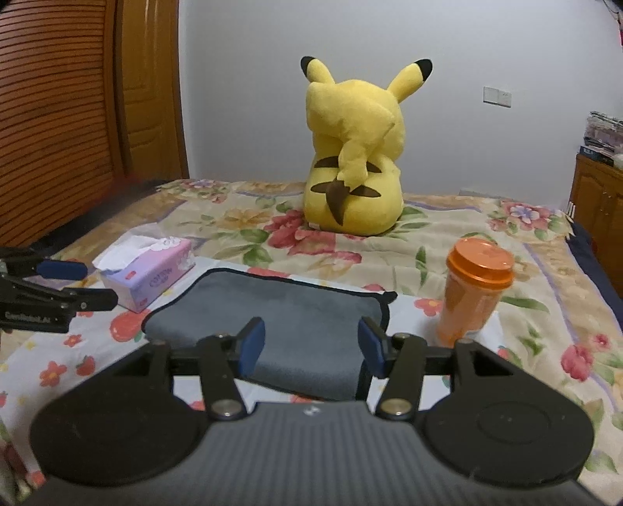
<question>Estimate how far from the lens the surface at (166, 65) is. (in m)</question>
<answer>1.39 meters</answer>
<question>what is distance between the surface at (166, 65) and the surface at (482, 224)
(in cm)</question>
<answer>196 centimeters</answer>
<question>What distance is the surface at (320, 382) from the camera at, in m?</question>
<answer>0.27 meters</answer>
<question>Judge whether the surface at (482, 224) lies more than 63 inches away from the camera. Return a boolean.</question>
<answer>false</answer>
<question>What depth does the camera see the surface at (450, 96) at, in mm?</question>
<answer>1228 millimeters</answer>
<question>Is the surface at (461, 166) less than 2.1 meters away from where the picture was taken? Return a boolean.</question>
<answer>true</answer>
